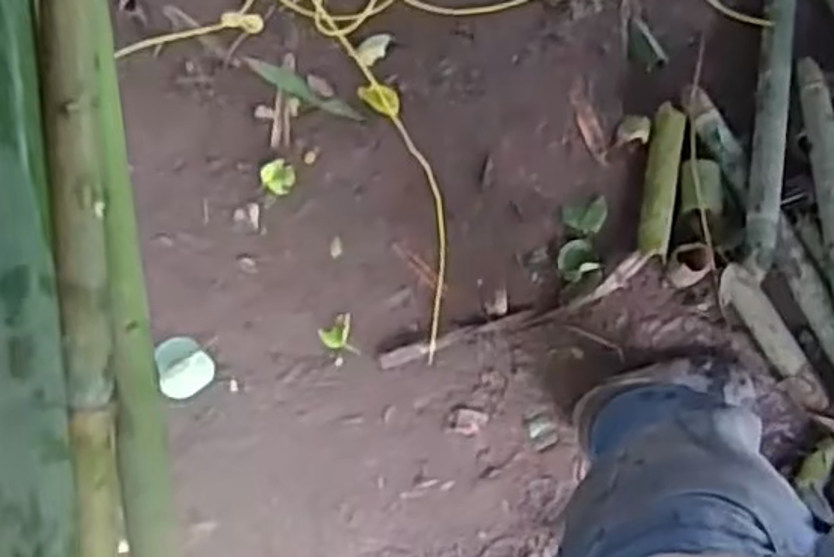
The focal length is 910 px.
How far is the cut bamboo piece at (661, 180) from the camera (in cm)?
138.3
